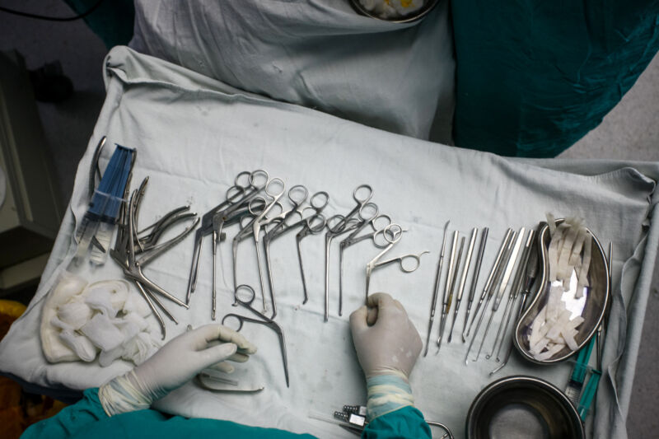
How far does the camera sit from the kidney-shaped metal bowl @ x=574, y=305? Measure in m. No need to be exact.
approx. 0.76 meters
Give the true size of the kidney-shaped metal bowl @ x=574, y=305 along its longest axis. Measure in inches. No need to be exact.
approx. 7 inches
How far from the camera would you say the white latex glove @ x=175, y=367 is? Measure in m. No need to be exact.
approx. 0.71 meters
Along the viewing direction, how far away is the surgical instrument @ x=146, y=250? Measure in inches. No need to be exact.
approx. 32 inches
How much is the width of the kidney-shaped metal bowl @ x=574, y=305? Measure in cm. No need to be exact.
approx. 9 centimeters
